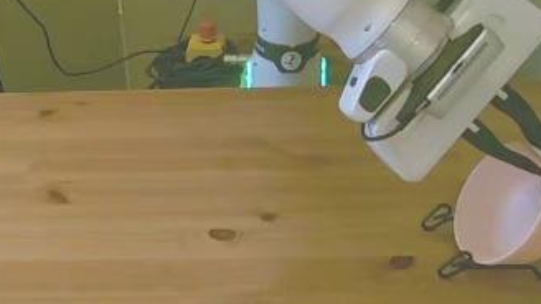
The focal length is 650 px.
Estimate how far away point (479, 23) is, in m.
0.60
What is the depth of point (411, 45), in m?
0.57
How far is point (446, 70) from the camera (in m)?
0.60
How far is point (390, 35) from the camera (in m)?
0.57
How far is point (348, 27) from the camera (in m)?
0.59
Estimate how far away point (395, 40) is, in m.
0.58
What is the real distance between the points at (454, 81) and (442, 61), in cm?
2.8
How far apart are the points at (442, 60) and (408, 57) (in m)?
0.04
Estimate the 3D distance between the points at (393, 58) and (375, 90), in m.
0.03
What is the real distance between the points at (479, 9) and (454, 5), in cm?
2.3
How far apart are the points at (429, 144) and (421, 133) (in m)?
0.01
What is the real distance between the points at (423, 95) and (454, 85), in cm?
2.9
